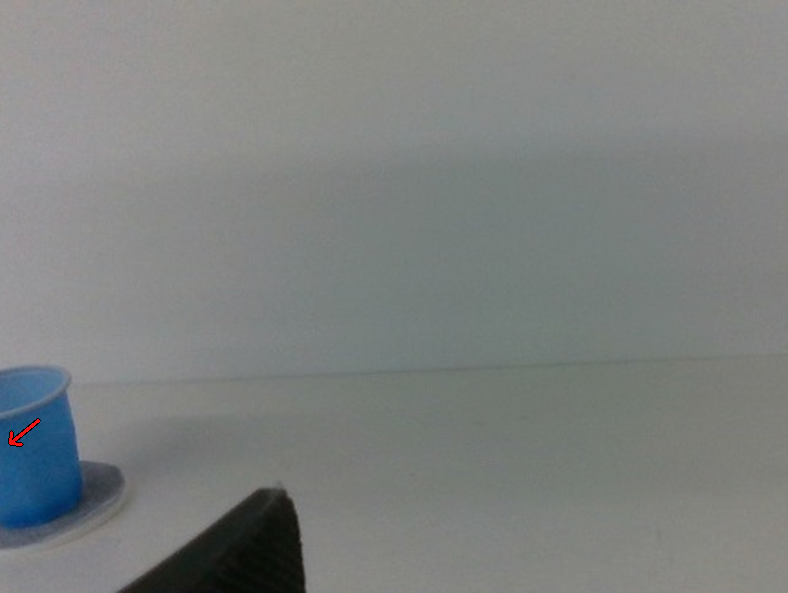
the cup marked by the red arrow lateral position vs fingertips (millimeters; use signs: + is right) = -282
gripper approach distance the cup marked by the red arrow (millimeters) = 307
